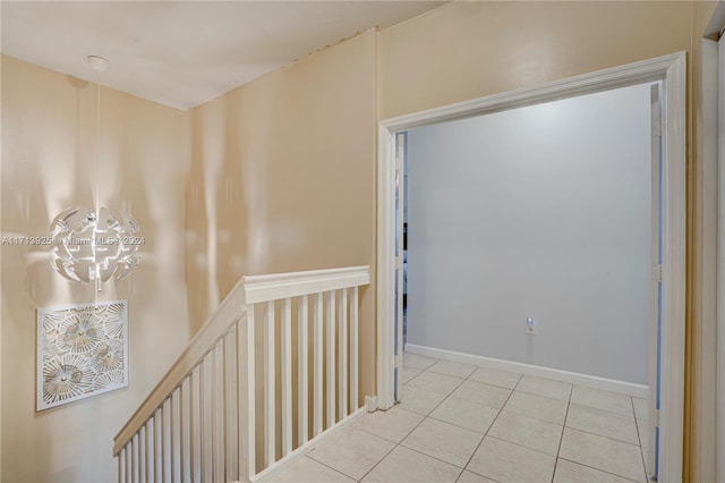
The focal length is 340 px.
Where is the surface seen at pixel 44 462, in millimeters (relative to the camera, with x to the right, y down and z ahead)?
(-2717, 1884, 2902)

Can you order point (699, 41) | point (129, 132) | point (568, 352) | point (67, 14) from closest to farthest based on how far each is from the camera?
point (699, 41) → point (67, 14) → point (568, 352) → point (129, 132)

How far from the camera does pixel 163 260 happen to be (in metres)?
3.80

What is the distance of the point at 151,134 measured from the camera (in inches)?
145

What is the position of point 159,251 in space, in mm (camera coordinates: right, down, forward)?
(-2257, 107, 3768)

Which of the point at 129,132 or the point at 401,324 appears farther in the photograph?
the point at 129,132

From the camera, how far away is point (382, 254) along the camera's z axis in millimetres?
2316

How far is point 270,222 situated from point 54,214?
6.27 ft

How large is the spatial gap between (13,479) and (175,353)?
1.48 meters

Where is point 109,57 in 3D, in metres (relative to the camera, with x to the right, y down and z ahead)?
(-2.08, -1.51, 2.79)

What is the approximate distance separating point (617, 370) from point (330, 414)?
2.19 metres

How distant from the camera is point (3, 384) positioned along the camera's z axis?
2.73 m

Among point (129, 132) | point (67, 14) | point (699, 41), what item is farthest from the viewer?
point (129, 132)

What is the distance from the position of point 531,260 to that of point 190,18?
316cm

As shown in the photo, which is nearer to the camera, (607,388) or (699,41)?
(699,41)

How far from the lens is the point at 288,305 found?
5.93ft

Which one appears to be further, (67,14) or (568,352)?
(568,352)

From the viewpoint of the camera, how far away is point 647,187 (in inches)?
96.7

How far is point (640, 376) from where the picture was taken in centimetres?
250

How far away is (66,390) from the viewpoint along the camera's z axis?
9.95 ft

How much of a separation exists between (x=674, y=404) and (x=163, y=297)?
4.25m

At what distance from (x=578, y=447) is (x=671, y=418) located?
0.60 meters

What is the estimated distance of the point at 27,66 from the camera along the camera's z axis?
286cm
